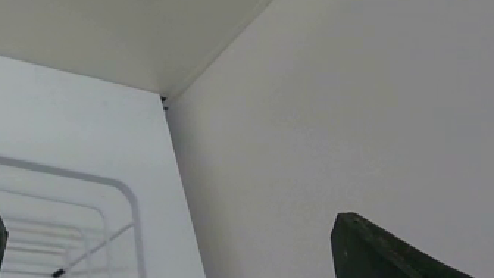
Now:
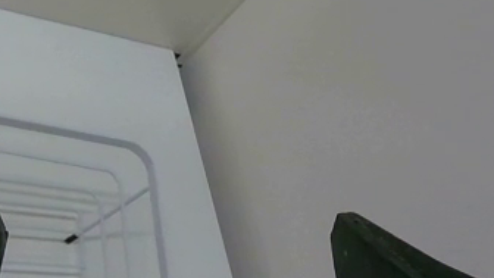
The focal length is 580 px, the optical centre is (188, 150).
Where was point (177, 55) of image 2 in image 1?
[163, 98]
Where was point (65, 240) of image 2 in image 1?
[52, 274]
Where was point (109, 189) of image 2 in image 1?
[96, 225]
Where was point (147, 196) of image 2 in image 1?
[131, 232]
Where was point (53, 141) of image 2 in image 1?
[43, 179]
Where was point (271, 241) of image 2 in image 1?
[252, 277]
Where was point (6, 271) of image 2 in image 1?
out of view
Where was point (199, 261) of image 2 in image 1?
out of view
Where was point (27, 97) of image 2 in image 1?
[18, 137]
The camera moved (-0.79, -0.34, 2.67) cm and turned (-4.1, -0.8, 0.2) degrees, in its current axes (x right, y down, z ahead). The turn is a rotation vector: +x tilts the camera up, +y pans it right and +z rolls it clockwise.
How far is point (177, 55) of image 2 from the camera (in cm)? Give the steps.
Same point in image 1: (163, 98)
Lens distortion: small
Corrected for the turn = (163, 98) rotated by (4.1, 0.8, -0.2) degrees = (171, 56)
Parallax in x = 171 - 177 = -6 px, too small to triangulate
Depth by eye: about 71.7 cm
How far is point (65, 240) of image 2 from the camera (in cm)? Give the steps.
Same point in image 1: (52, 274)
Lens distortion: small
Corrected for the turn = (52, 274) rotated by (4.1, 0.8, -0.2) degrees = (63, 231)
Parallax in y = 231 - 240 = -9 px, too small to triangulate
Depth by eye: about 49.4 cm
